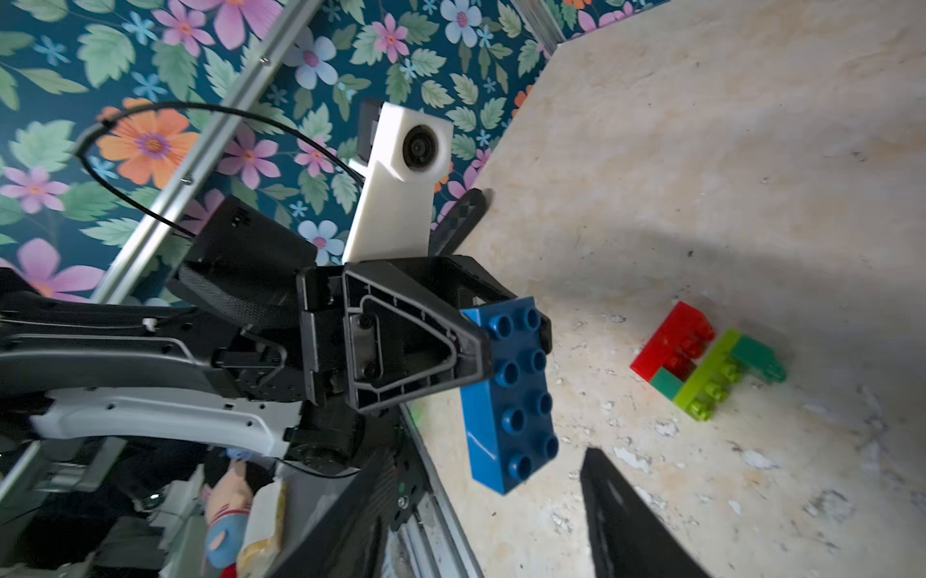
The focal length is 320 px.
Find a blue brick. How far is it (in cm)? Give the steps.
Location: (512, 442)
Edges: (462, 403), (547, 391)
Size in pixels = √((547 − 462)² + (403 − 391)²) = 86 px
True size ≈ 3.2 cm
Distance from the camera = focal length × true size / size in pixels = 320 × 3.2 / 86 = 11.9 cm
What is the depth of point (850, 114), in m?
0.255
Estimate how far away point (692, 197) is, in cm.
31.9
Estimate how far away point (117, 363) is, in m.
0.238
